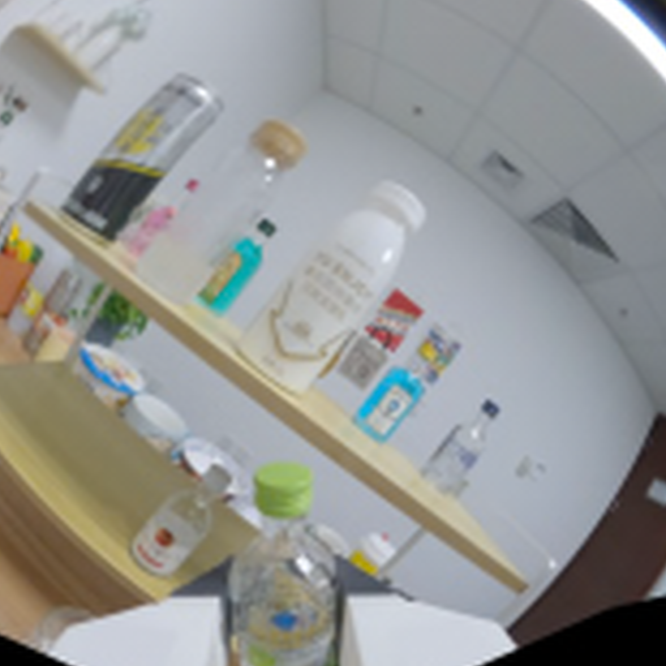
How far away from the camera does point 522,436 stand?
6.823 feet

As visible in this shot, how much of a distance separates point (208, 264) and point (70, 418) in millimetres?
228

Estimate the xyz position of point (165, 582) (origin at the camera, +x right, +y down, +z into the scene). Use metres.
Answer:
(-0.116, 0.179, 0.206)

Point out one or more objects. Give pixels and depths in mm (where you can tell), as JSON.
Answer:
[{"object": "dark can", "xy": [139, 161], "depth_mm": 218}, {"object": "green-capped bottle", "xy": [285, 595], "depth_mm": 86}, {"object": "tilted wooden shelf", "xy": [440, 504]}, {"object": "white bottle", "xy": [337, 285], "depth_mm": 214}]

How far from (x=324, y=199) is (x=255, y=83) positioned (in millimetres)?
799

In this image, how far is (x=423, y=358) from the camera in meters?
0.337

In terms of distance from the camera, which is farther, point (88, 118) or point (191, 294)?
point (88, 118)

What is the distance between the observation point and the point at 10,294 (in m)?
0.588

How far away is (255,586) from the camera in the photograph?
0.289 feet

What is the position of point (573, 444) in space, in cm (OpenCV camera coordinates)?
(169.1, 68.1, 209.7)

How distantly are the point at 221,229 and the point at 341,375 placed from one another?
184.7 cm

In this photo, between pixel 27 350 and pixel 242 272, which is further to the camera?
pixel 27 350

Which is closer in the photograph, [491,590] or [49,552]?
[49,552]

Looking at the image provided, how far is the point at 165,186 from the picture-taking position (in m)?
1.521

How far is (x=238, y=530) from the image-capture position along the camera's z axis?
34.4 cm

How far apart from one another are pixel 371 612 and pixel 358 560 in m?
0.658

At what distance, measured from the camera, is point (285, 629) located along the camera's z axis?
8.2 centimetres

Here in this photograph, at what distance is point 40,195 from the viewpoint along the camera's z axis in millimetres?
884
